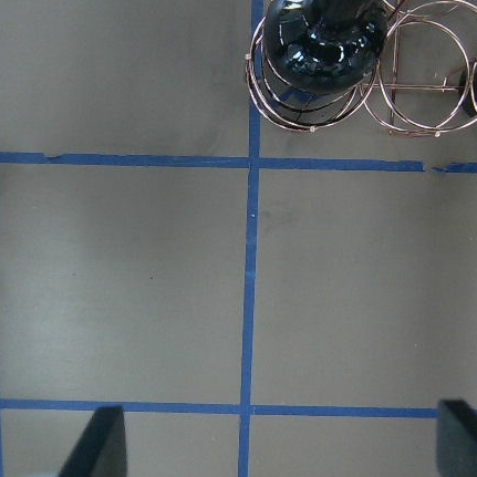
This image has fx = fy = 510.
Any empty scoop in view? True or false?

False

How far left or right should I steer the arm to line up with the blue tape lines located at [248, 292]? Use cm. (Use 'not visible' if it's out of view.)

left: 0.5

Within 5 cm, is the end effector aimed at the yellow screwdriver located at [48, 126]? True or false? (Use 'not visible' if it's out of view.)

not visible

